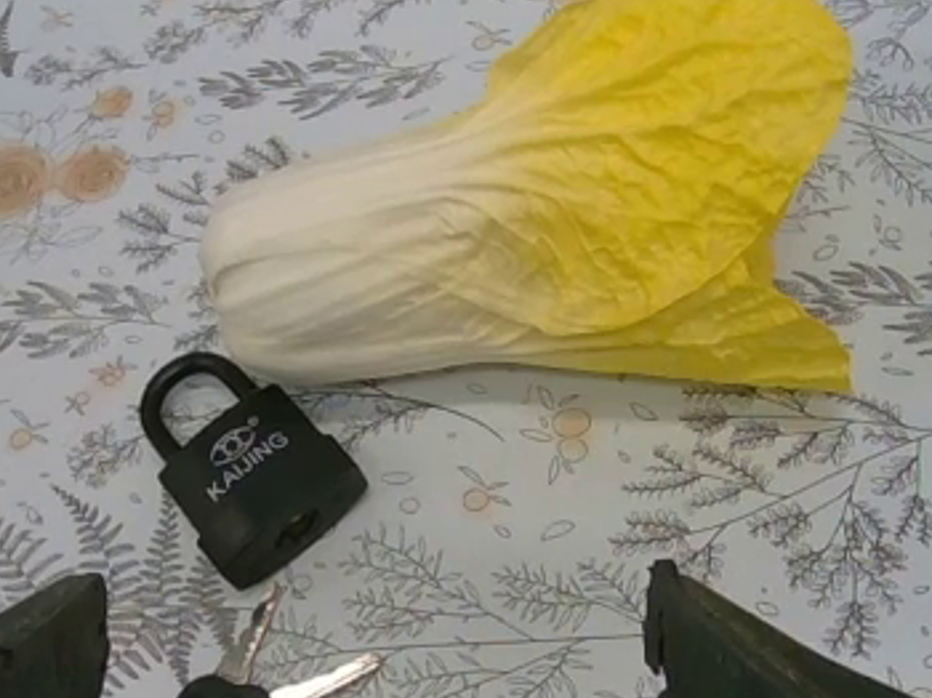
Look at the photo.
Query: An instruction says 'move ___ from the black padlock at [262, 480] to reach the yellow cabbage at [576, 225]' in the camera's view. Which word would make it wrong, right or left?
Result: left
Query: Does moving the black padlock a short way to the left in the image take it farther from the yellow cabbage?
Result: yes
